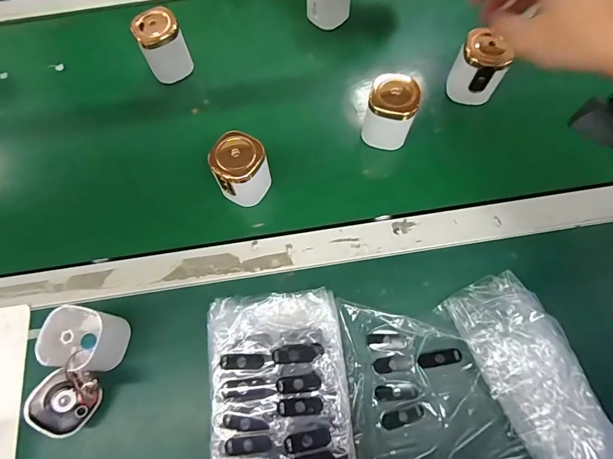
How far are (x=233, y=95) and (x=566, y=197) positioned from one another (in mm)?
492

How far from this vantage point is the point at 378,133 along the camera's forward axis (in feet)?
1.561

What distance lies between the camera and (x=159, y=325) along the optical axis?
1.597ft

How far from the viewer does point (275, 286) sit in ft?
1.364

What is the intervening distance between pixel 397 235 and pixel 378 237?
0.021 m

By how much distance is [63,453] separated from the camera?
1.257 ft

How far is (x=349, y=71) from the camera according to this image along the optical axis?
63.3 centimetres

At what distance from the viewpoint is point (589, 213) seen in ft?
1.484

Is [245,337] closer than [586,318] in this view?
Yes

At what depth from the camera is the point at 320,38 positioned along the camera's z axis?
0.609 m

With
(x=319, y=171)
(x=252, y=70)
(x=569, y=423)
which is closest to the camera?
(x=569, y=423)

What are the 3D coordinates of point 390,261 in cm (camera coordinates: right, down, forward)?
(9.1, 3.5, 42.7)

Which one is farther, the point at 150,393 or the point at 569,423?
the point at 150,393

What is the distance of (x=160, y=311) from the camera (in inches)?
19.42

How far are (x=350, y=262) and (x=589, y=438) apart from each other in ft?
0.810

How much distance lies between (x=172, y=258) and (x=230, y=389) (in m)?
0.158

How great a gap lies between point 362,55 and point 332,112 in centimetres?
10.3

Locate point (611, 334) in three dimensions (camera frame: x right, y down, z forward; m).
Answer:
(0.326, 0.111, 0.430)

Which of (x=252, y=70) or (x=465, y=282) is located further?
(x=252, y=70)

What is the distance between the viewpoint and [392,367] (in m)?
0.392

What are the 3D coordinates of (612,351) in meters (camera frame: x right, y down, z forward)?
(0.321, 0.128, 0.424)

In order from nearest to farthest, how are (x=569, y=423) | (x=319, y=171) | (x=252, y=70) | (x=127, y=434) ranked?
(x=569, y=423) → (x=127, y=434) → (x=252, y=70) → (x=319, y=171)

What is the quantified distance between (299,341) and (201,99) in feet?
1.402
